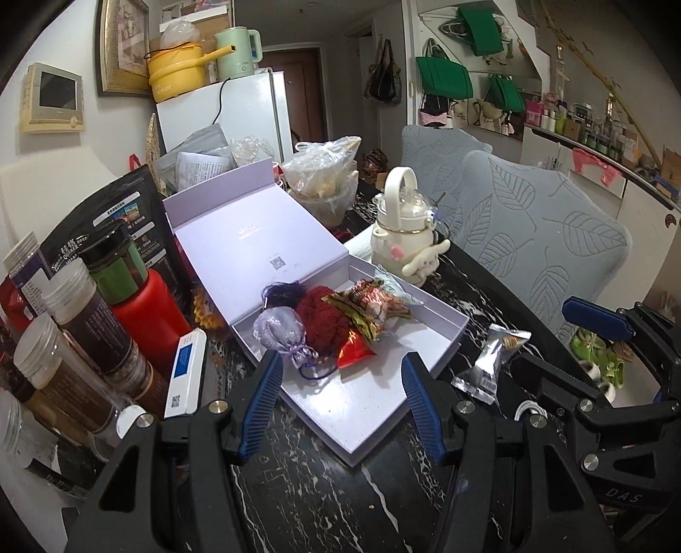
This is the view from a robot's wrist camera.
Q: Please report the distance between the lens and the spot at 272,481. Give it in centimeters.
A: 21.8
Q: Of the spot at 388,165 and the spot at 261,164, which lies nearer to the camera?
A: spot at 261,164
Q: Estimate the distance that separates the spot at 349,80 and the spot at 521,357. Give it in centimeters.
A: 343.2
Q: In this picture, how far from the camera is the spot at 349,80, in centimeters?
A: 241.5
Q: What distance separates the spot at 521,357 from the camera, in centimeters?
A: 9.9
